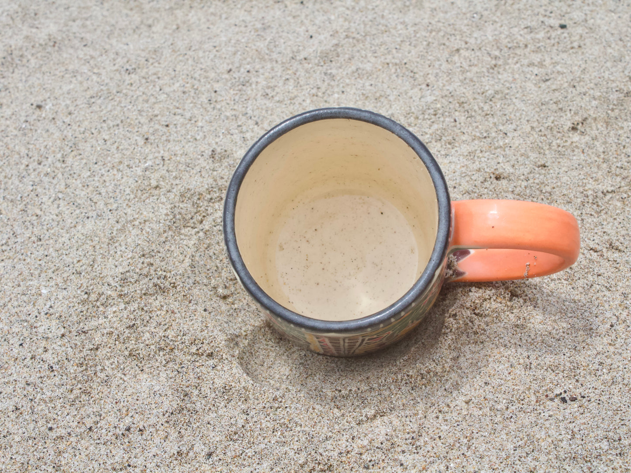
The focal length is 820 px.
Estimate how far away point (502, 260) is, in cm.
31.3
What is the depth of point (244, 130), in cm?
38.2
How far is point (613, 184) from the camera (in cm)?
35.4
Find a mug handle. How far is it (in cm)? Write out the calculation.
Pixel: (510, 239)
Opposite edges: (451, 241), (578, 238)
Span in the image = sqrt((578 - 451)**2 + (241 - 238)**2) = 127 px
Real span ~ 4.4 cm
Distance = focal length * real span / span in the image = 820 * 4.4 / 127 = 28.4 cm
